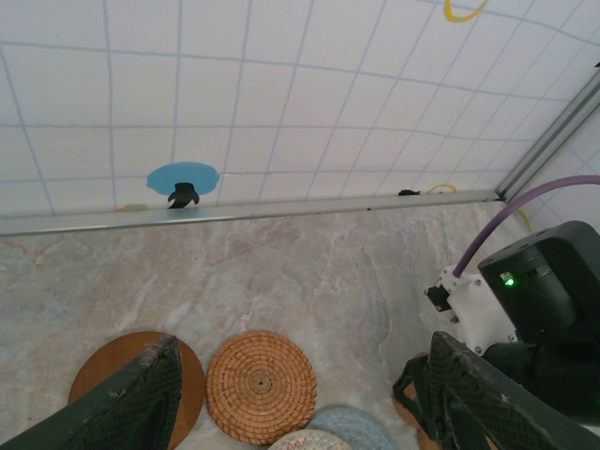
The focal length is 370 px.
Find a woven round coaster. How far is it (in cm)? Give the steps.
Position in the image: (261, 383)
Edges: (207, 387), (315, 387)
Size in the image = 315 − 207 = 108 px
Real size ≈ 10.3 cm
Depth = focal length × real size ÷ size in the image = 370 × 10.3 ÷ 108 = 35.3 cm
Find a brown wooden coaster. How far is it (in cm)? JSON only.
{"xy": [126, 347], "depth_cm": 33.7}
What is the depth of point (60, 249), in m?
0.395
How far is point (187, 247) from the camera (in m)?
0.441
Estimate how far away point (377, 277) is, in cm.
48.8
